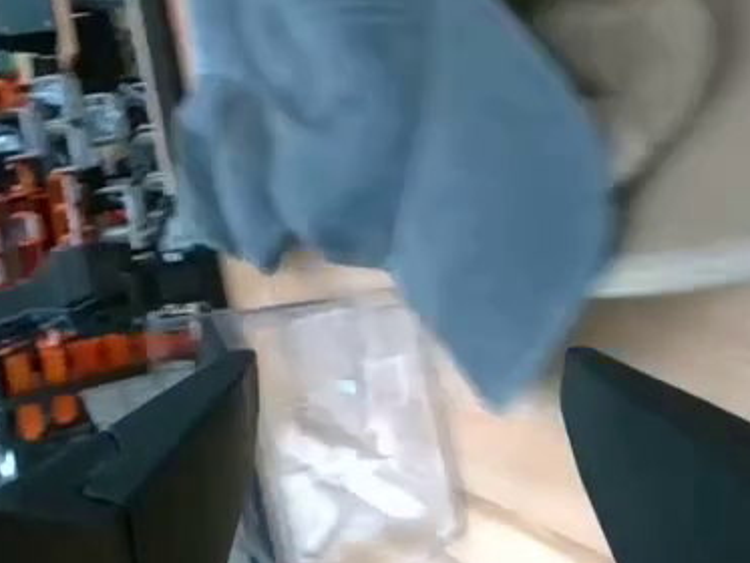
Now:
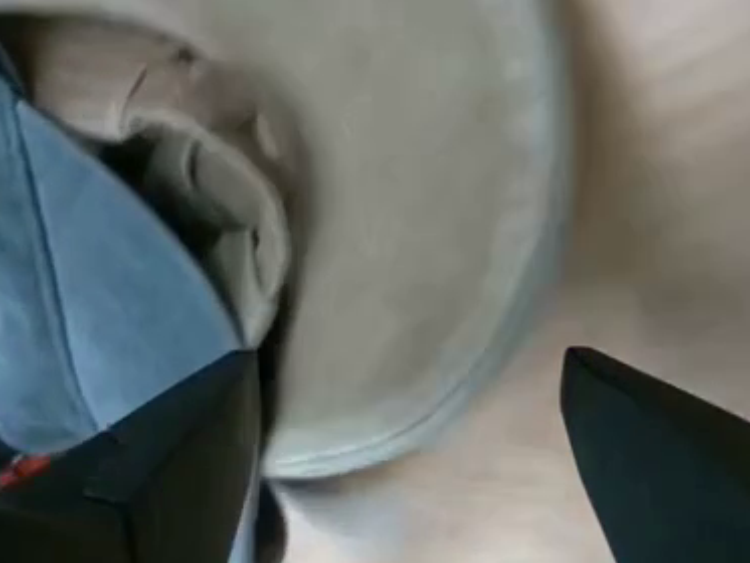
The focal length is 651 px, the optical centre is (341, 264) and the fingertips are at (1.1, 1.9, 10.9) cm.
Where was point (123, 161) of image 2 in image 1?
[521, 10]
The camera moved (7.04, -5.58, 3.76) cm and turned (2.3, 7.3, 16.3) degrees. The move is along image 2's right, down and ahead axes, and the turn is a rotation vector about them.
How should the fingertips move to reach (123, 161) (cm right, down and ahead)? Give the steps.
Match in image 1: (521, 10)
Lens distortion: small
Corrected for the turn = (521, 10) rotated by (-2.3, -7.3, -16.3) degrees = (362, 17)
Shift in x = 362 − 123 = 239 px
Pixels from centre = 362 − 341 = 21 px
Depth = (focal length × move right − pixels from centre × move ahead) ÷ shift = (651 × 7.04 − 21 × 3.76) ÷ 239 = (4583.04 − 78.96) ÷ 239 = 4504.08 ÷ 239 = 18.8 cm
Right of the camera = (x − centre x) × depth ÷ focal length = (123 − 341) × 18.8 ÷ 651 = -6.3 cm
Down from the camera = (y − centre y) × depth ÷ focal length = (161 − 264) × 18.8 ÷ 651 = -3.0 cm
From the fingertips = (right, down, depth) − fingertips = (-6.3, -3.0, 18.8) − (1.1, 1.9, 10.9) = (-7.4, -4.9, 7.9) cm
Between the fingers? no
